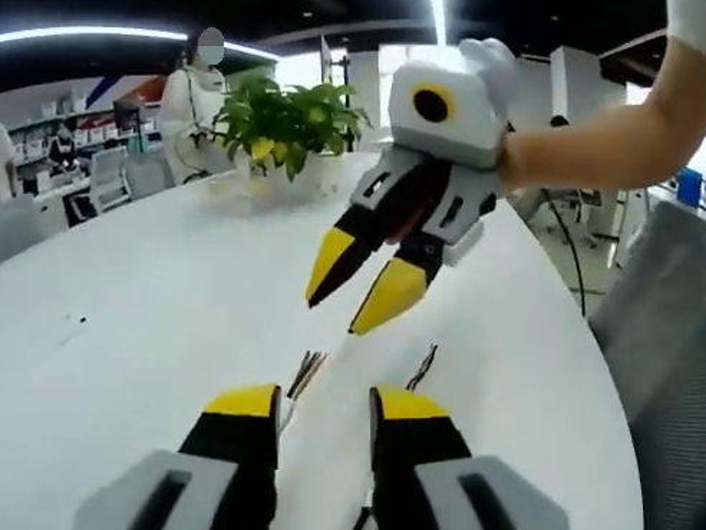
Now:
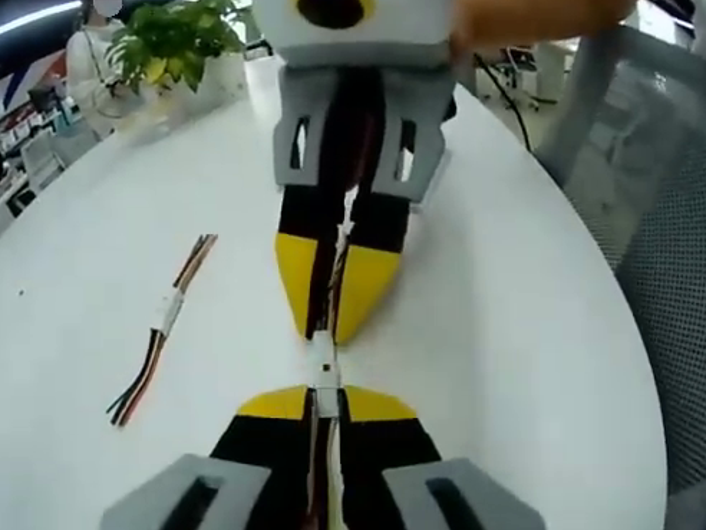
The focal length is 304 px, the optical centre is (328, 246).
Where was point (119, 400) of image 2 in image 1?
hidden
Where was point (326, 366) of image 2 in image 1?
hidden
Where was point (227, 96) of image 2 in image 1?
[319, 195]
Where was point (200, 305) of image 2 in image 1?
[311, 418]
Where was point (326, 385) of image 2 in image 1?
hidden
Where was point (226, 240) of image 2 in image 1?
[334, 362]
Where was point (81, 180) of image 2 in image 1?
[156, 222]
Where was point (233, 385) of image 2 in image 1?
[343, 492]
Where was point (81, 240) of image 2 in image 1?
[161, 296]
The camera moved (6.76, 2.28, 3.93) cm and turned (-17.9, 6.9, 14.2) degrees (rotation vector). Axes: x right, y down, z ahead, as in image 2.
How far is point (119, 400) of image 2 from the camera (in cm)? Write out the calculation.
Match in image 1: hidden, so can't triangulate
Depth by eye ~ 13.2 cm
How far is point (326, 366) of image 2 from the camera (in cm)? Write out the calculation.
Match in image 1: hidden, so can't triangulate
Depth by eye ~ 13.0 cm
